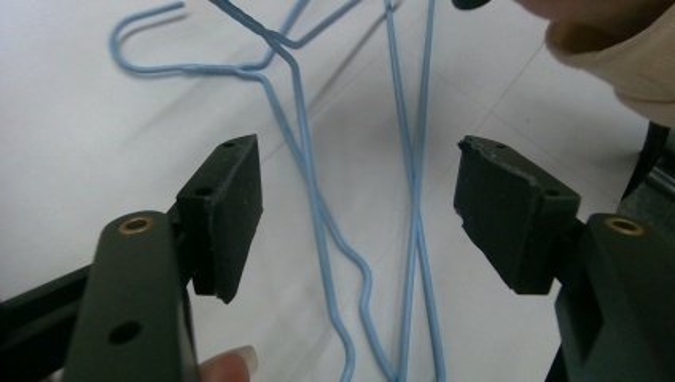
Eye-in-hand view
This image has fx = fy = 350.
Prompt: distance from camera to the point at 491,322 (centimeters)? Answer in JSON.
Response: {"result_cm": 19.5}

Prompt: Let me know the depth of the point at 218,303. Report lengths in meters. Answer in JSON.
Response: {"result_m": 0.179}

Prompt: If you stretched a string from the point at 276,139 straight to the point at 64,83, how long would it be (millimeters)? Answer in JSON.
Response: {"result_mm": 137}

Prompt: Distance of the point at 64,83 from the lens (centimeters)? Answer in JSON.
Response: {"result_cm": 21.5}

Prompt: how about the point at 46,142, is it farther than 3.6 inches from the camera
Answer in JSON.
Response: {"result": true}

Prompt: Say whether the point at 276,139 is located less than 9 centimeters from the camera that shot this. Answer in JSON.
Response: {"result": false}

